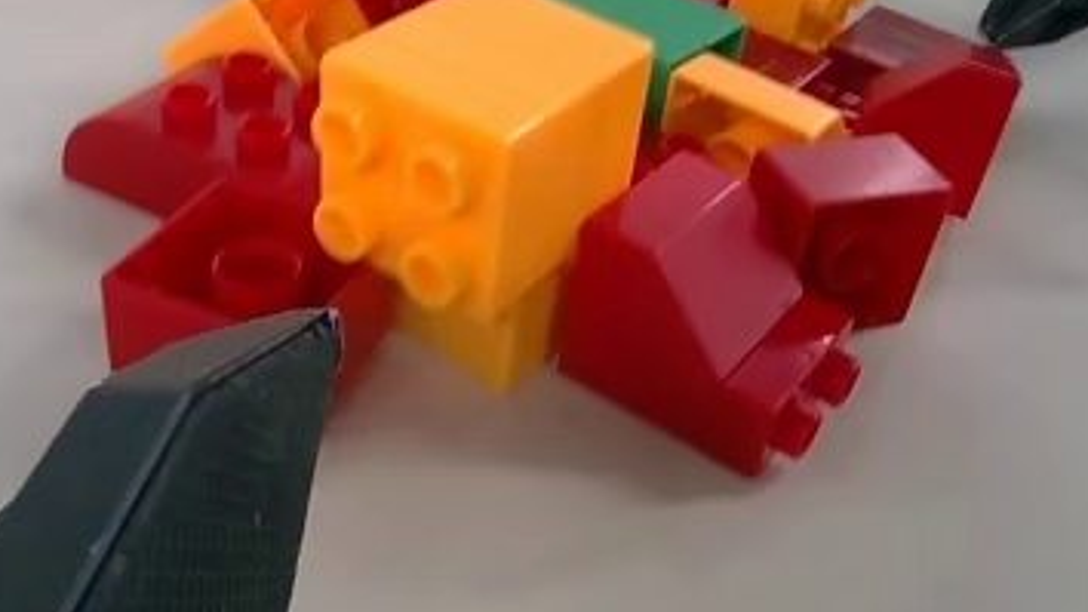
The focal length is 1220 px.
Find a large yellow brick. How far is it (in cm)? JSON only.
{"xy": [474, 146], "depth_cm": 16.4}
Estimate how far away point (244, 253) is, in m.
0.18
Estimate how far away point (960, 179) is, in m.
0.26
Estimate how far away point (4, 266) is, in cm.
20.2
